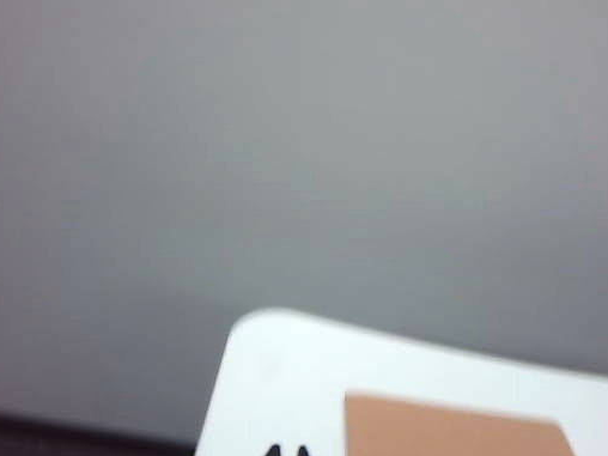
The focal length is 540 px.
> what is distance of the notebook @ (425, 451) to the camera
38.6cm
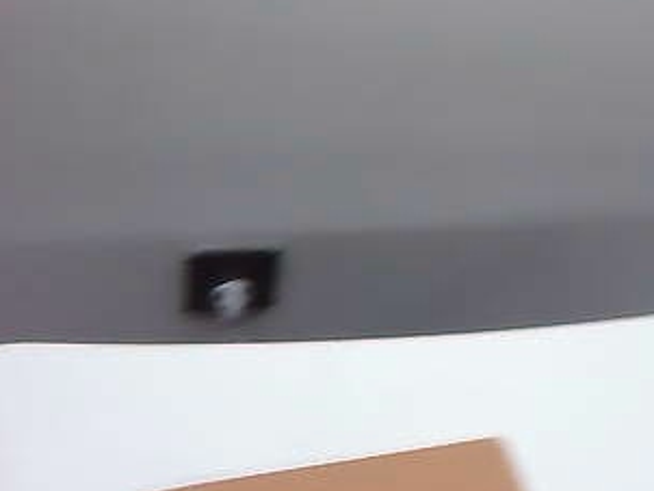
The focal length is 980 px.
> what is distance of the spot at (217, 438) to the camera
50.8cm
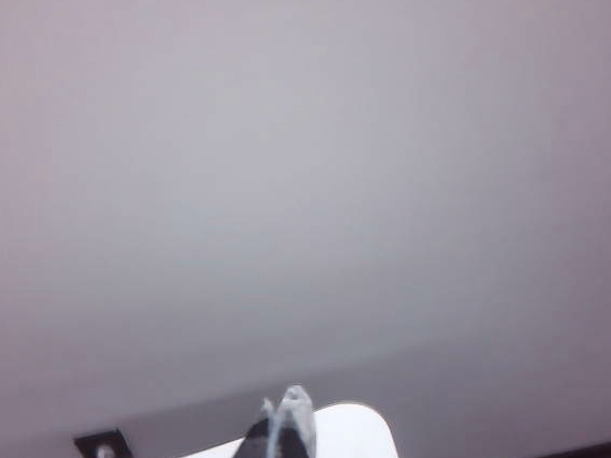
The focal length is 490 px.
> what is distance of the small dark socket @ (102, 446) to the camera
96.3cm
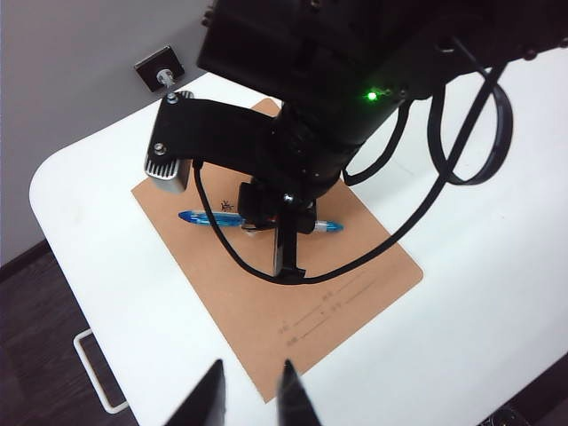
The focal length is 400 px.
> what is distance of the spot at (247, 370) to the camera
35.7cm
